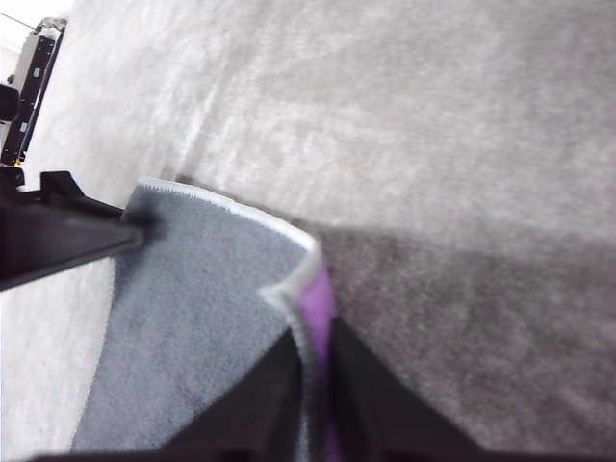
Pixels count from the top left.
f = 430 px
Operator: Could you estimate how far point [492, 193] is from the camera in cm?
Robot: 12.0 centimeters
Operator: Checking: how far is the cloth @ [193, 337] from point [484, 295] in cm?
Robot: 14.3 centimeters
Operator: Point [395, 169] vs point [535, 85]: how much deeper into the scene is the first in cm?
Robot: 2.8 centimeters
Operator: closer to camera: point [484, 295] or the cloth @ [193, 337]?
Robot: point [484, 295]
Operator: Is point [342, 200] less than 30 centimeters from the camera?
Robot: yes
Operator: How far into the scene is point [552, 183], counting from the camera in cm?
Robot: 10.9 centimeters
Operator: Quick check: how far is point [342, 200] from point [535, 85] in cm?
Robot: 7.1 centimeters
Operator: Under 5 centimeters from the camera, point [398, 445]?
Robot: no
